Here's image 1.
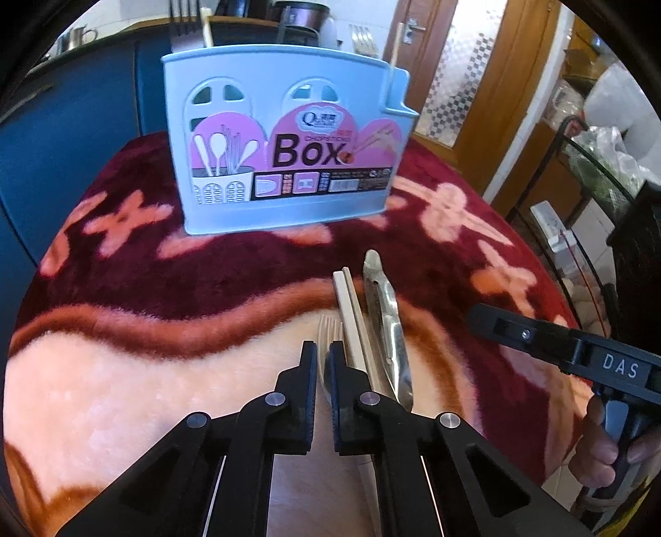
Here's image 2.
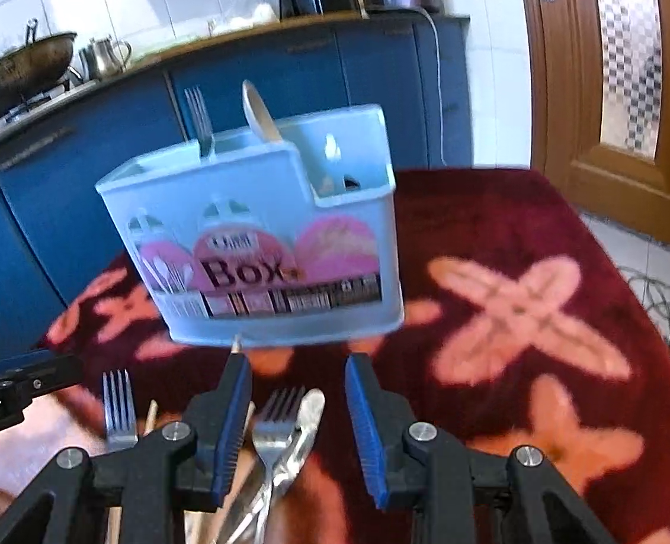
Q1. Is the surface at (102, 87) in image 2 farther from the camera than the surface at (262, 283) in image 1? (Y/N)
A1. Y.

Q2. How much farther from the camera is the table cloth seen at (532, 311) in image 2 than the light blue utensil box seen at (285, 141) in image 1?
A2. 9.1 cm.

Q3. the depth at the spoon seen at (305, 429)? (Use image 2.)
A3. Around 18.7 cm.

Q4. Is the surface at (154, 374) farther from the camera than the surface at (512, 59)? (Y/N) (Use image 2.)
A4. N.

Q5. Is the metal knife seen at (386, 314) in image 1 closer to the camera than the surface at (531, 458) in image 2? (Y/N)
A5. N.

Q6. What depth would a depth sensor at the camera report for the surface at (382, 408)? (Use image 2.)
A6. Around 9.2 cm.

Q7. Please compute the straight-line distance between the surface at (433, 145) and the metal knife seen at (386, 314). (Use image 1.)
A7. Around 155.6 cm.

